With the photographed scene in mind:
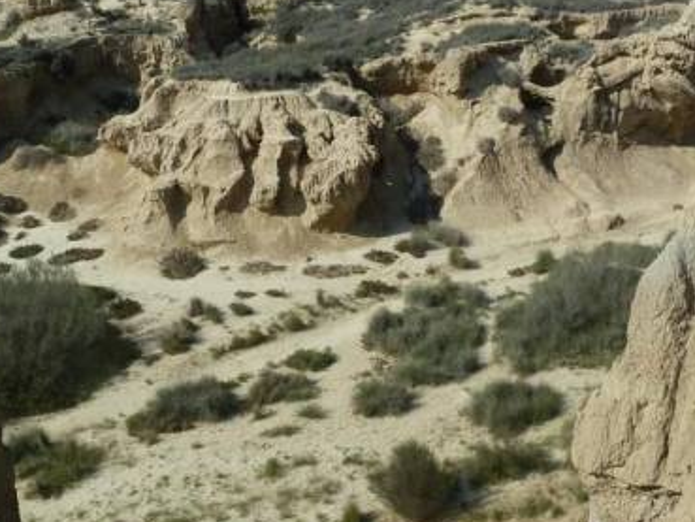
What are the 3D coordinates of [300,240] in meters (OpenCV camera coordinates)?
(-1.04, -0.45, 20.71)

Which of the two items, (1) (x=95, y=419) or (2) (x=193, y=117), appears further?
(2) (x=193, y=117)

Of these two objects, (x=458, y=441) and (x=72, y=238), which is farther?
(x=72, y=238)

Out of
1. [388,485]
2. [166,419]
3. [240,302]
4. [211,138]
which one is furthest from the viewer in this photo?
[211,138]

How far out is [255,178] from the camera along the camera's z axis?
2107cm

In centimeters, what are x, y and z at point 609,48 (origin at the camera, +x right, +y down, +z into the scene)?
(648, -526, 2302)

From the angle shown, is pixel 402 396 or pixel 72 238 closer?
pixel 402 396

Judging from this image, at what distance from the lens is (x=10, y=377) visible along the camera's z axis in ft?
47.3

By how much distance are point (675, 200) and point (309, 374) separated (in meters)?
11.7

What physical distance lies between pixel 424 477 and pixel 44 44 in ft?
73.5

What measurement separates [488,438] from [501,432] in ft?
0.62

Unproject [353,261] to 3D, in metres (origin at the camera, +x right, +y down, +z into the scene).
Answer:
(0.13, 0.01, 20.04)

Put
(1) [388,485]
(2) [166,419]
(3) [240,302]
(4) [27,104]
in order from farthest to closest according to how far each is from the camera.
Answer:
1. (4) [27,104]
2. (3) [240,302]
3. (2) [166,419]
4. (1) [388,485]

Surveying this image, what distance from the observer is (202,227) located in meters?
20.9

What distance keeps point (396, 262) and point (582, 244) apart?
416cm

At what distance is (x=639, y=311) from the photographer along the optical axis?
5861mm

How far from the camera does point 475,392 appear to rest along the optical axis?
13.1 m

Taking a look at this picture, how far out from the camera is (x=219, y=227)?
2084 centimetres

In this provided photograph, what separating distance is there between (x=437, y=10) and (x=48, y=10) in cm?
1326

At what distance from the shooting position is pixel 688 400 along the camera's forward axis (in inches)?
226

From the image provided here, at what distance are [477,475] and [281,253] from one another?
1023 centimetres

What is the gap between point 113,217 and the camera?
2239 cm

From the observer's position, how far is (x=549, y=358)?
14111 millimetres
